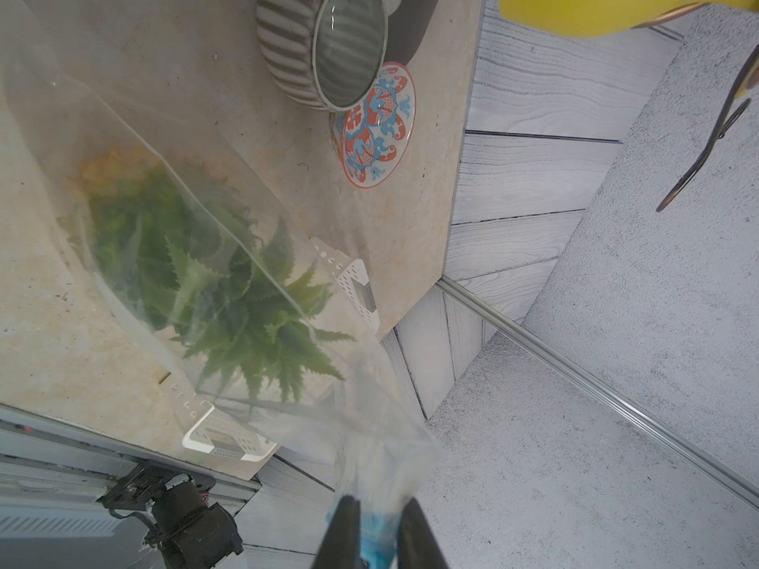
fingertip advance needed to reach the patterned dish located at (376, 127) - 14.8 inches
the patterned dish located at (376, 127) left/right from fingers - 0.3 inches right
vertical aim offset for the patterned dish located at (376, 127), gripper frame - 3.8 inches up
